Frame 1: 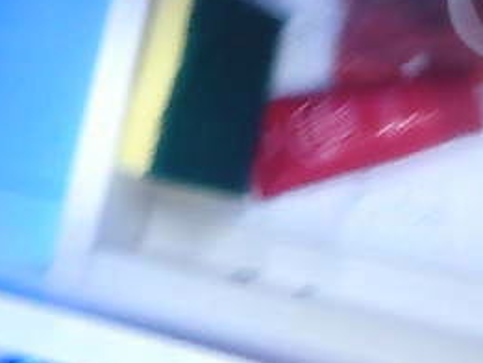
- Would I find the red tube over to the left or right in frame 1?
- Right
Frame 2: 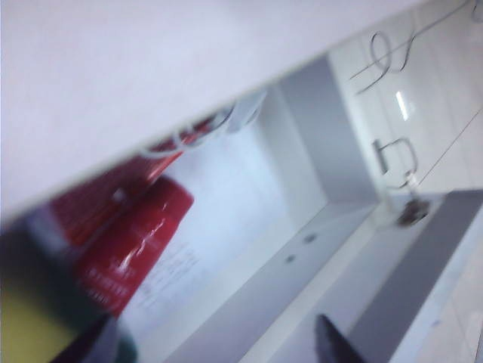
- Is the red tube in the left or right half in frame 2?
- Left
